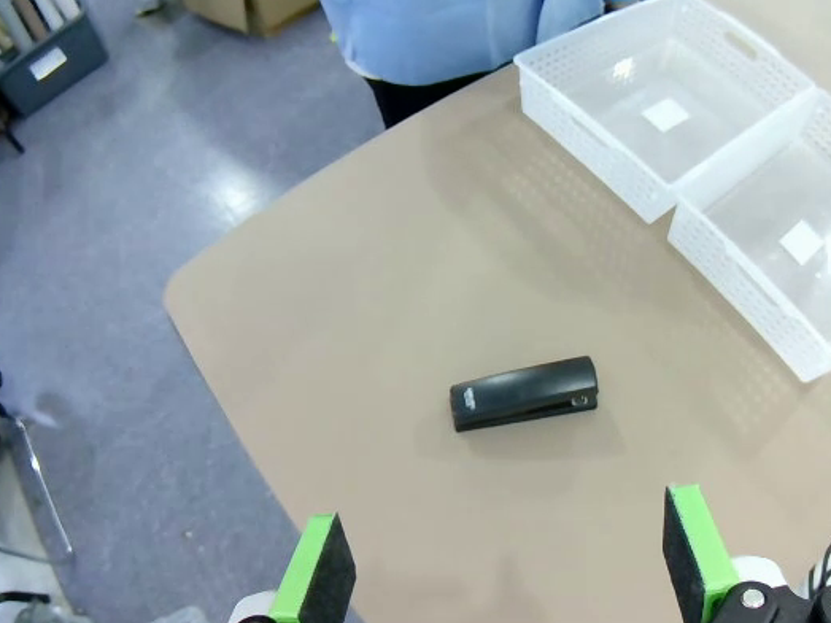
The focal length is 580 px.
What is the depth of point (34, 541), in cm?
126.5
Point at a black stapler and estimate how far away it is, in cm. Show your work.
Location: (560, 388)
Edge pixels: (452, 406), (596, 381)
Size in the image = sqrt((596 - 452)^2 + (406 - 381)^2) = 146 px
True size: about 11.2 cm
Depth = focal length * true size / size in the image = 580 * 11.2 / 146 = 44.5 cm
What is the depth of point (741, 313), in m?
0.50
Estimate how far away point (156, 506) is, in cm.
133.9
